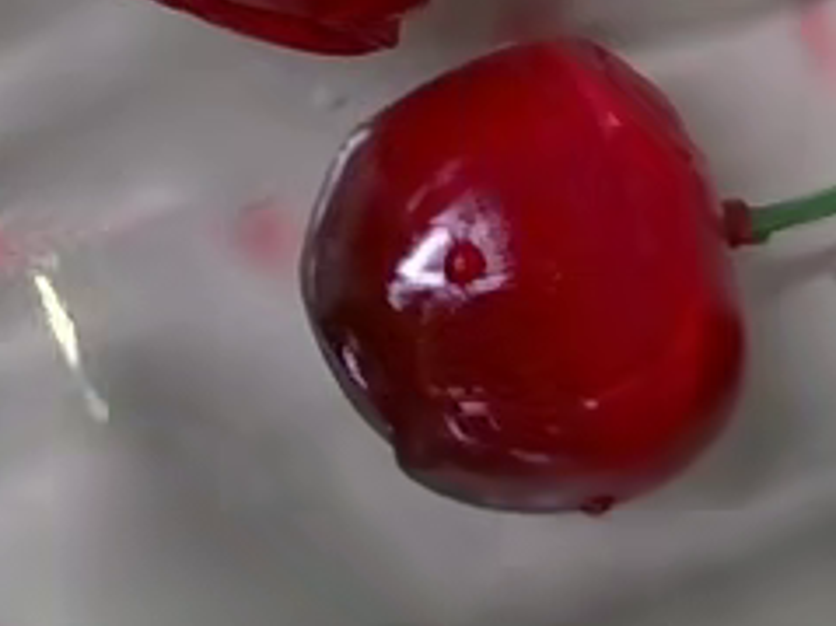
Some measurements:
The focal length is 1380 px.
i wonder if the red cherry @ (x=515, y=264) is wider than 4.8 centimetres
no
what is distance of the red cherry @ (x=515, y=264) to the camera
93 millimetres
